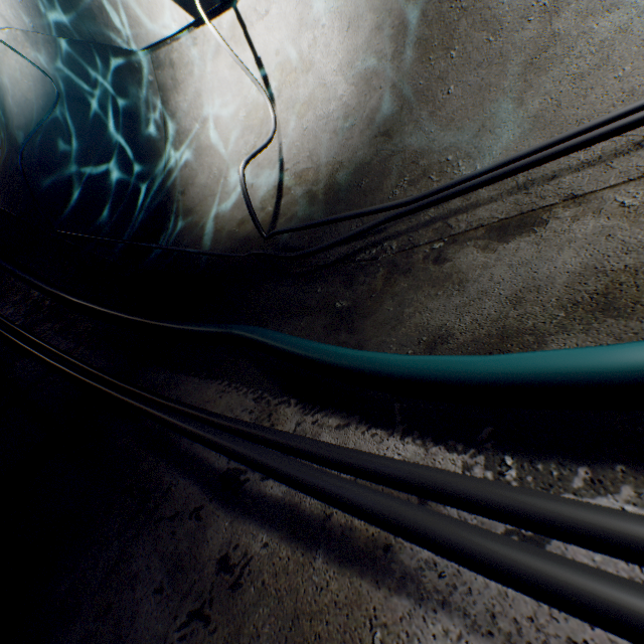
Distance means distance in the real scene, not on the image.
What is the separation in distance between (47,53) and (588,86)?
606 centimetres

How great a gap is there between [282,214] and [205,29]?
6.76ft

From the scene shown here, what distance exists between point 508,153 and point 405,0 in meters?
1.40

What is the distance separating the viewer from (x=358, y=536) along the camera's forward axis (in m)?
0.76

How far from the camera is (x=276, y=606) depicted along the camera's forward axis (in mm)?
745

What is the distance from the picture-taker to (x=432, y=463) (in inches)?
31.0

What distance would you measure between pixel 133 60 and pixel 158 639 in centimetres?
501

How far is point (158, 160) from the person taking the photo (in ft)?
12.7

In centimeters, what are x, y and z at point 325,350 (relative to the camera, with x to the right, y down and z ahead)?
(1, 10, 115)

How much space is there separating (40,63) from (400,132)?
537 centimetres

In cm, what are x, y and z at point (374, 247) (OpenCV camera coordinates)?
(30, -43, 184)

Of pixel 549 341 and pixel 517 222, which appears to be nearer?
pixel 549 341

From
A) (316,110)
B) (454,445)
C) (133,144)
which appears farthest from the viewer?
(133,144)

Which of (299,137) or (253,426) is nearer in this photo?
(253,426)

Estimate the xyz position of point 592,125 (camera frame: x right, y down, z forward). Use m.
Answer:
(0.98, -0.72, 1.17)

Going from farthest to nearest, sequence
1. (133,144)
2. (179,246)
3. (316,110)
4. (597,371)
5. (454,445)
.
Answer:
(133,144), (179,246), (316,110), (454,445), (597,371)

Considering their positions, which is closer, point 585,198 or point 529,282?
point 529,282

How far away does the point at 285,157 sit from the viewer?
274cm

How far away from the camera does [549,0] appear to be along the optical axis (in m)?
1.49

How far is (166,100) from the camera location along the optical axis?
3617 millimetres

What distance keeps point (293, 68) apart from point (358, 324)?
2.42 m

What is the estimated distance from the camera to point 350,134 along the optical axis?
2.32 m

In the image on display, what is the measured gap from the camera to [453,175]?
165cm
